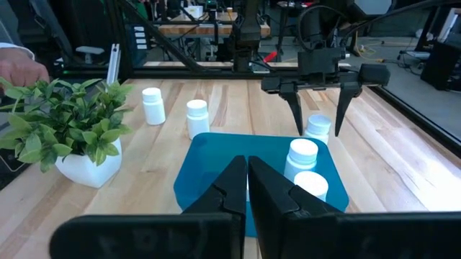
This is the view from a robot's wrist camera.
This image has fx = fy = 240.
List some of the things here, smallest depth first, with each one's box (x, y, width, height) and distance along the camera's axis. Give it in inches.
white pill bottle: [284, 139, 34, 43]; 10.3 in
green potted plant: [0, 78, 133, 110]; 11.4 in
teal plastic tray: [174, 133, 175, 104]; 13.9 in
white pill bottle: [304, 114, 27, 31]; 14.2 in
white pill bottle: [187, 99, 23, 41]; 16.2 in
white pill bottle: [142, 88, 24, 37]; 18.6 in

